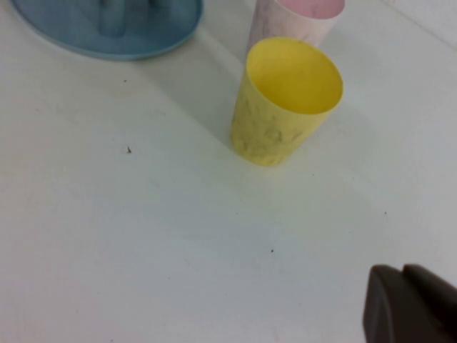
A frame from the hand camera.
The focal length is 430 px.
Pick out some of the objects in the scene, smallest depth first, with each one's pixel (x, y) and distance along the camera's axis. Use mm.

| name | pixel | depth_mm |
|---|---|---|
| pink cup | [310, 21] | 362 |
| yellow cup | [288, 88] | 371 |
| blue cup rack | [122, 30] | 405 |

